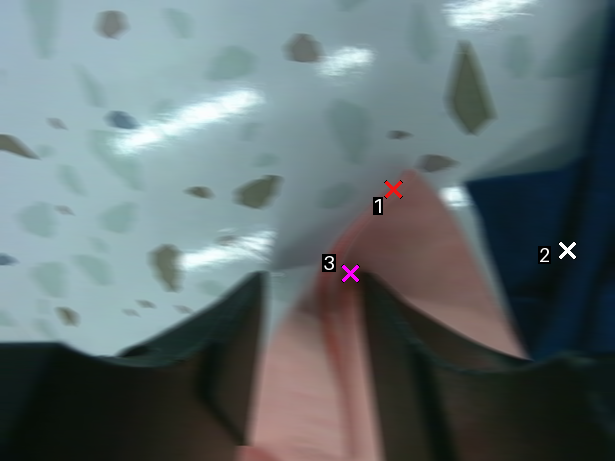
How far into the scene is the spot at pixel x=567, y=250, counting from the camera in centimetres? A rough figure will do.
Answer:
It's about 11 centimeters away.
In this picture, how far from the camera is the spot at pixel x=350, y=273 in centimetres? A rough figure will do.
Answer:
About 15 centimeters from the camera.
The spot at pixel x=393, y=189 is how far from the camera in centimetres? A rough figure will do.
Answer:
It's roughly 13 centimeters from the lens.
